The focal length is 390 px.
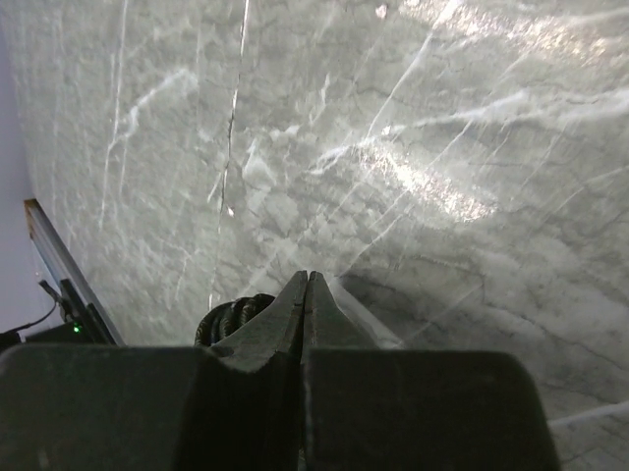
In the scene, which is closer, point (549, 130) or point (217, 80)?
point (549, 130)

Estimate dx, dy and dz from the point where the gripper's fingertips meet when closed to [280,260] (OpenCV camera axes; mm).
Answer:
(-14, -6, 33)

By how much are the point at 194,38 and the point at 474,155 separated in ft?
0.51

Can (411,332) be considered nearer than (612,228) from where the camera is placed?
No

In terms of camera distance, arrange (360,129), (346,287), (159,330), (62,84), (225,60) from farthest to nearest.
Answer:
(62,84) → (159,330) → (225,60) → (346,287) → (360,129)

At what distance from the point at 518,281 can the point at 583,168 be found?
0.03 m

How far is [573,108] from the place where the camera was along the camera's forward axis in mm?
89

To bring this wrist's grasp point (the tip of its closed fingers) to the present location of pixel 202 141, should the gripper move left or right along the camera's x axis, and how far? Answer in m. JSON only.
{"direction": "left", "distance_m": 0.058}

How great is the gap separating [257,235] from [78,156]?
11.47 inches

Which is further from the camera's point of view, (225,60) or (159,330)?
(159,330)

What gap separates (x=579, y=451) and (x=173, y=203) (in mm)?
234

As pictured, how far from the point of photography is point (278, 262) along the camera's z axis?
18.3 cm

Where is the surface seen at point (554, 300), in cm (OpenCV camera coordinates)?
(6.2, 1.8, 10.1)

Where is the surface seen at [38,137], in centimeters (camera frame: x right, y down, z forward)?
(-35.5, -12.0, 47.9)

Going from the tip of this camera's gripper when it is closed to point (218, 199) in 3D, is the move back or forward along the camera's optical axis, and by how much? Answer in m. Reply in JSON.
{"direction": "forward", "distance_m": 0.059}

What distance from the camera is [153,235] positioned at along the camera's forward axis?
0.28 m

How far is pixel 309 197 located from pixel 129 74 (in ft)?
0.58

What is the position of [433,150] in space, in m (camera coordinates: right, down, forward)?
(0.034, -0.025, 0.116)

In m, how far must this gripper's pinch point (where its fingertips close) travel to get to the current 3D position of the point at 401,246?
0.04

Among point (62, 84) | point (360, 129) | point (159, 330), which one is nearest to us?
point (360, 129)

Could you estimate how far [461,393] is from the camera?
3.1cm

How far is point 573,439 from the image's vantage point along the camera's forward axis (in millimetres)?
106

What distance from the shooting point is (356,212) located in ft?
0.47

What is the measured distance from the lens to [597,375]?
0.322 ft

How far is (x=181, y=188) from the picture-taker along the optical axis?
0.775 ft

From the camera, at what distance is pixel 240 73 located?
17.2 centimetres

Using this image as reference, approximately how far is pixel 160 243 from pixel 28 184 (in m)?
0.50
